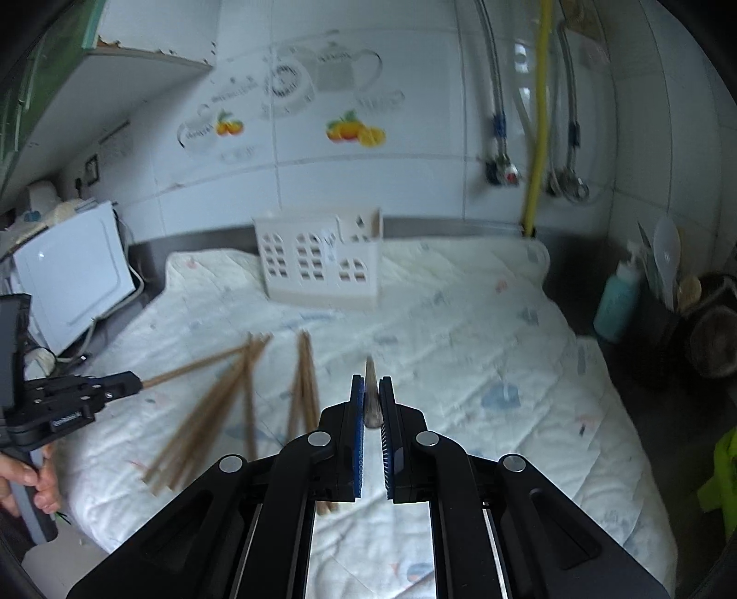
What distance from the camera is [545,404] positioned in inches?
9.49

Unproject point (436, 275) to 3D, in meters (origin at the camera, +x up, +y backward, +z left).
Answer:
(0.065, -0.473, -0.117)

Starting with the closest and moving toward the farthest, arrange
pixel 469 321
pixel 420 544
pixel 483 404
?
pixel 420 544 < pixel 483 404 < pixel 469 321

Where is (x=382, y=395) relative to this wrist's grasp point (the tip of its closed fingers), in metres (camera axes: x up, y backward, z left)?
(0.005, 0.022, -0.004)

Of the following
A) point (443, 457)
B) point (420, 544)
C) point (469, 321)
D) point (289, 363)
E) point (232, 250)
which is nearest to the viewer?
point (443, 457)

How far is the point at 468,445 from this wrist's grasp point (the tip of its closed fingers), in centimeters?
14.7

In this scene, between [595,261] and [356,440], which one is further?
[595,261]

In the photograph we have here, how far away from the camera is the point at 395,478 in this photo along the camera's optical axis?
0.067 m

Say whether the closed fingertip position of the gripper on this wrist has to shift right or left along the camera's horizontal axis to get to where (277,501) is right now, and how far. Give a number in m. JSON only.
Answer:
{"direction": "left", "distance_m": 0.022}

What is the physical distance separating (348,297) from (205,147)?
1.396ft

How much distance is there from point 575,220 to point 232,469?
1.946ft

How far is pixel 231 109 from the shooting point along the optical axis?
0.384 m

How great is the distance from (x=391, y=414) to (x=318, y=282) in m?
0.342

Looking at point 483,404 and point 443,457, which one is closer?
point 443,457

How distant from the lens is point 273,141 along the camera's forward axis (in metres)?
0.418

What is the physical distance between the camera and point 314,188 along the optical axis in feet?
1.514

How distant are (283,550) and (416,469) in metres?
0.043

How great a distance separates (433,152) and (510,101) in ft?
0.575

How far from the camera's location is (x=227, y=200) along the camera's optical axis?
0.484 meters

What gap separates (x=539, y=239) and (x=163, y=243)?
2.627ft

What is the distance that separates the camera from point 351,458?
7.4cm

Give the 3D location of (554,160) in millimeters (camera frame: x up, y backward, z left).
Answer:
(260, -351, -316)

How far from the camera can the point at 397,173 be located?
0.432m

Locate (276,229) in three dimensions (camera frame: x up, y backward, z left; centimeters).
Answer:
(12.2, -38.5, 13.2)

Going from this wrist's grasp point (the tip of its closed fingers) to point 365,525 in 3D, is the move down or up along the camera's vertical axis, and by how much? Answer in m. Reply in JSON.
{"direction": "down", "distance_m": 0.117}

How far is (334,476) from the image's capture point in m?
0.068
